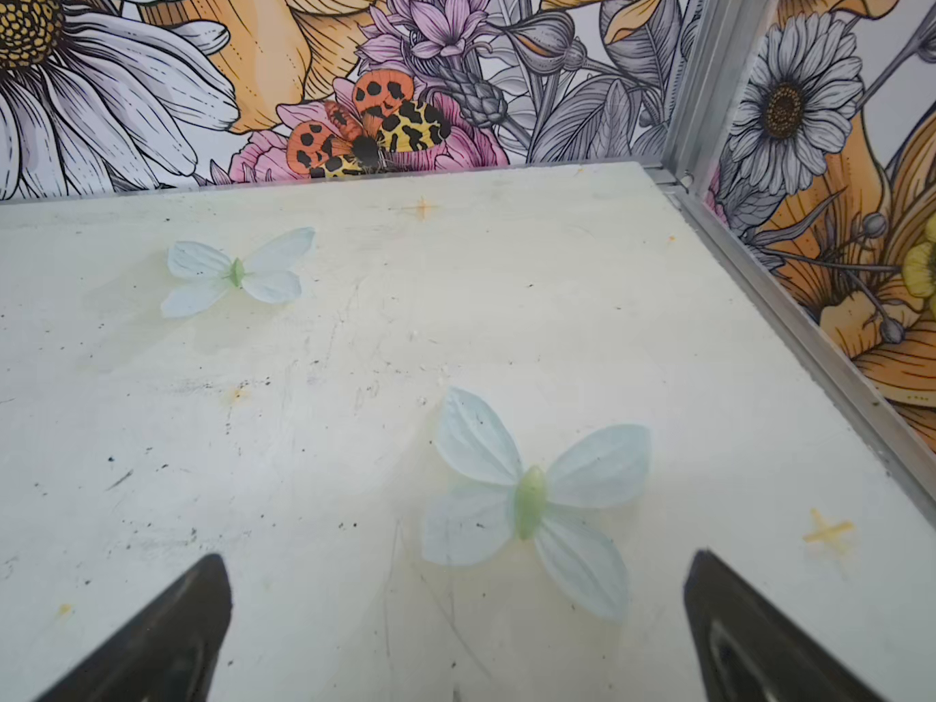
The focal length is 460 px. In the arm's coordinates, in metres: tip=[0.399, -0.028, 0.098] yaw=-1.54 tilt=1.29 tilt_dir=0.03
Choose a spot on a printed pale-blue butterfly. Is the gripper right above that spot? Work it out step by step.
Printed pale-blue butterfly: at (521, 504)
Where the gripper would land: (458, 685)
Error right in the picture ≈ 0.029 m
Error up in the picture ≈ 0.060 m
Picture right, in the arm's axes = (cos(yaw), sin(yaw)) = (cos(-1.54), sin(-1.54)) = (0.031, -1.000)
Picture up, in the arm's axes = (-sin(yaw), cos(yaw)) = (1.000, 0.031)
Move = error right * picture right + error up * picture up = 0.029 * (0.031, -1.000) + 0.060 * (1.000, 0.031) = (0.061, -0.027) m
Target = tip + move = (0.399, -0.028) + (0.061, -0.027) = (0.460, -0.055) m
Length of the move = sqrt(0.061^2 + (-0.027)^2) = 0.067 m
Lined up (within 0.02 m)? 0.067 >= 0.02, so no
